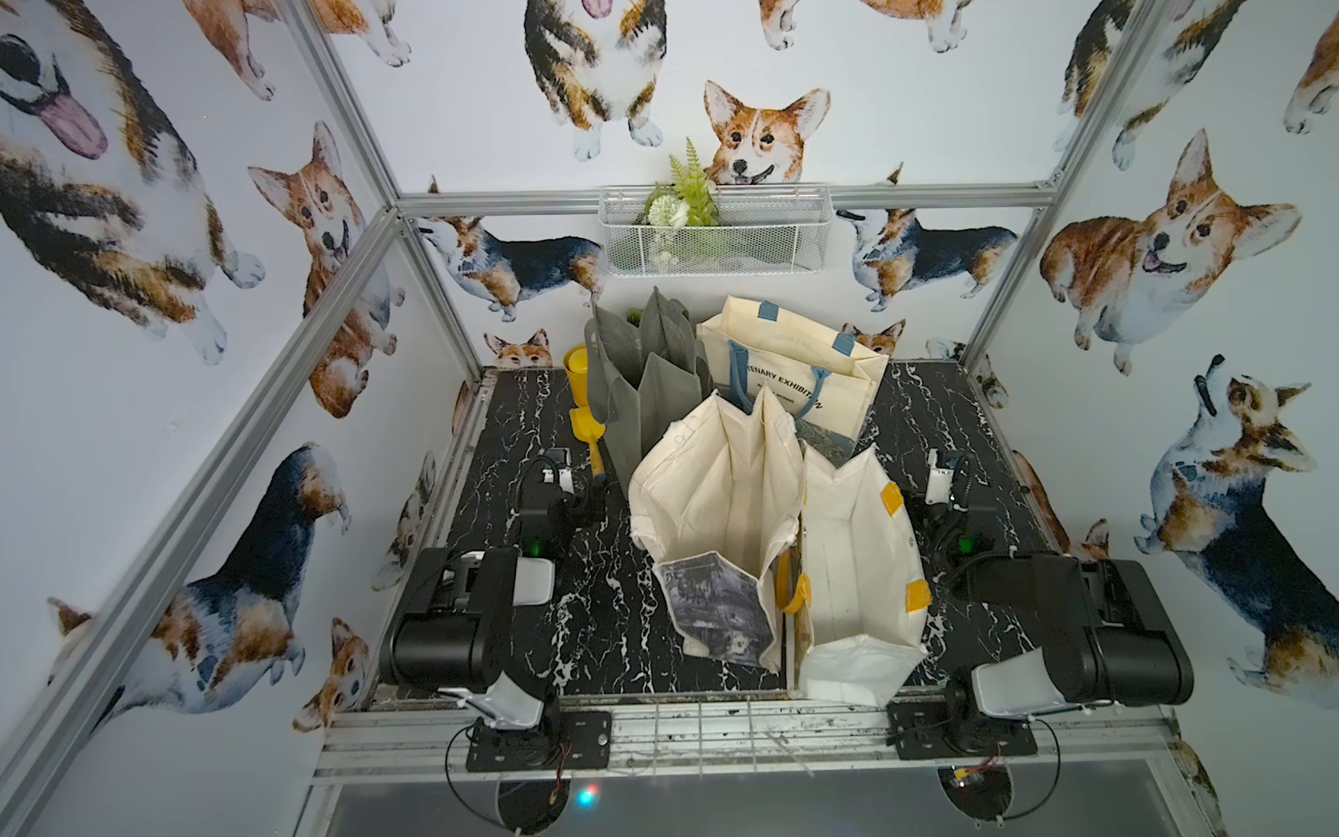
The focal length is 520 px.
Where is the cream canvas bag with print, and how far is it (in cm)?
(717, 493), 93.1 cm
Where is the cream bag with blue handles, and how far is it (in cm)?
(826, 378), 90.4 cm
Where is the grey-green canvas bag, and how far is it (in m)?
(647, 367), 0.852 m
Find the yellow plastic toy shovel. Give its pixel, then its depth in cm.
(589, 427), 112.3 cm
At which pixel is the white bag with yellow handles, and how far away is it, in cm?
(857, 584), 89.3 cm
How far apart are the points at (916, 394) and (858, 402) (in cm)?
33.8
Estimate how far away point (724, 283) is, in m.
1.12
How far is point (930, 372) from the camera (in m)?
1.24
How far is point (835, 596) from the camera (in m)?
0.88
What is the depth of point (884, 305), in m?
1.17
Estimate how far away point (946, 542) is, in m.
0.75
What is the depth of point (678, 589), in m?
0.69
